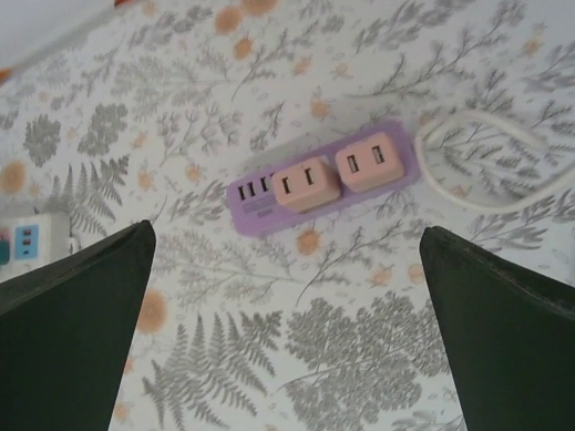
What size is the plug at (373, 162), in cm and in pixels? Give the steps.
True size ≈ 4.1 cm
Opposite edges: (340, 177), (396, 152)
Size in pixels = √((396 − 340)² + (177 − 152)²) = 61 px
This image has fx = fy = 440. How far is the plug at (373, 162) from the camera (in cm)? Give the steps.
Distance from the camera = focal length × true size ÷ size in pixels = 440 × 4.1 ÷ 61 = 29.6 cm
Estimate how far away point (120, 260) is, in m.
0.122
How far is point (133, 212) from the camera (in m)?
0.448
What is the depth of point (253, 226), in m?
0.366
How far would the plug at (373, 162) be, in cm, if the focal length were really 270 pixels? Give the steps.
Distance from the camera = focal length × true size ÷ size in pixels = 270 × 4.1 ÷ 61 = 18.1 cm
